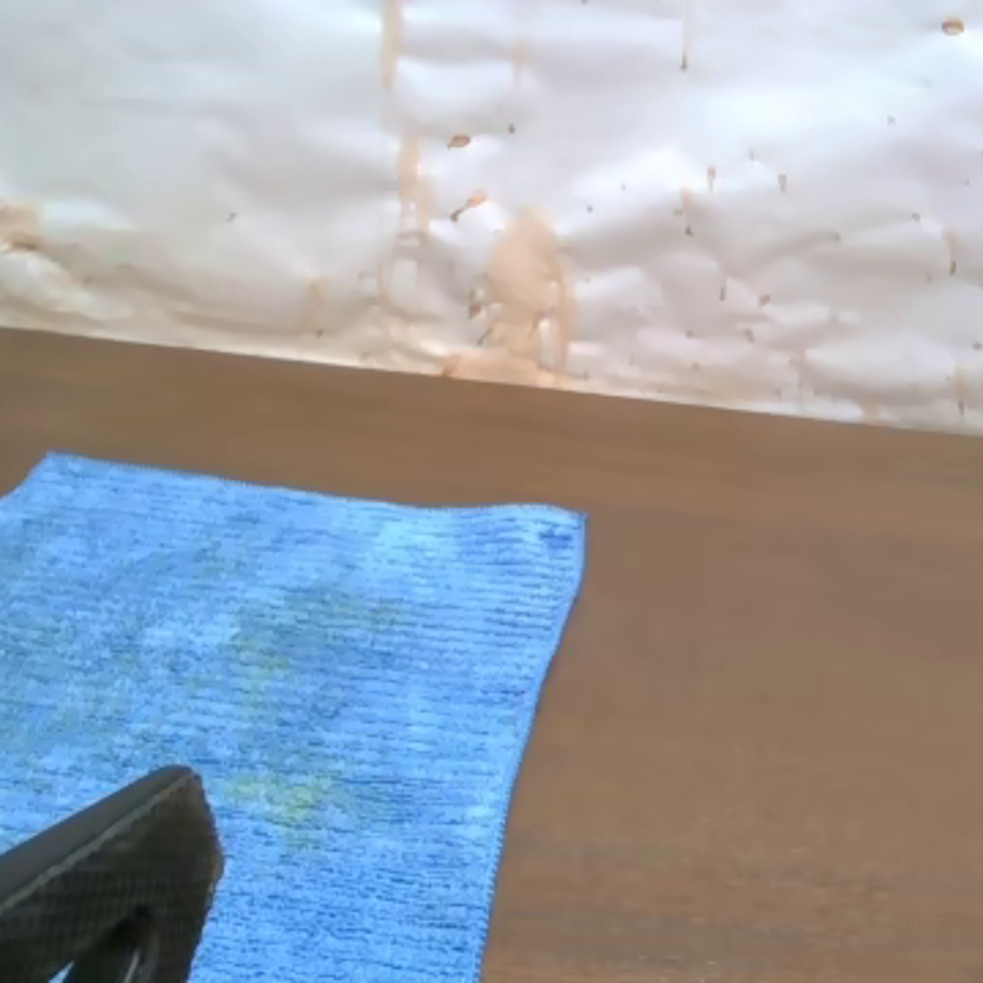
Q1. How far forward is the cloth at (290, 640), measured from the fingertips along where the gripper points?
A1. Roughly 0.223 m.

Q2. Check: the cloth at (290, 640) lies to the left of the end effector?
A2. yep

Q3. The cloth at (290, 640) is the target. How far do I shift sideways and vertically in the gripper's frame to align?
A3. 0.153 m to the left, then 0.145 m down.

